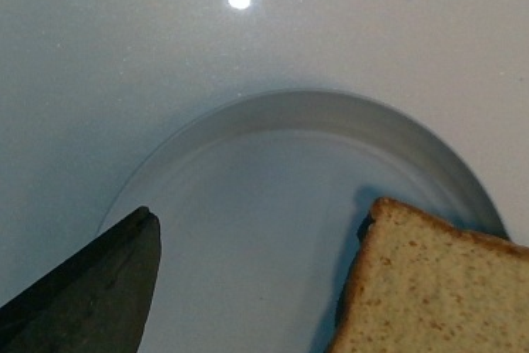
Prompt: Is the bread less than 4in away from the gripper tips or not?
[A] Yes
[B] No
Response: B

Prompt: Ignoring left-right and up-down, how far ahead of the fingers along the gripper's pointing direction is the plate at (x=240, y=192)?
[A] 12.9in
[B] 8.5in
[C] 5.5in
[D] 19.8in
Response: C

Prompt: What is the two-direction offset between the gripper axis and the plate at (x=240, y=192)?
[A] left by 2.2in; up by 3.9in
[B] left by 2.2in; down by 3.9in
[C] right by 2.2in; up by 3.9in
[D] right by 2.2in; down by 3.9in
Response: B

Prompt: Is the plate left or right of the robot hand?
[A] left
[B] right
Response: A

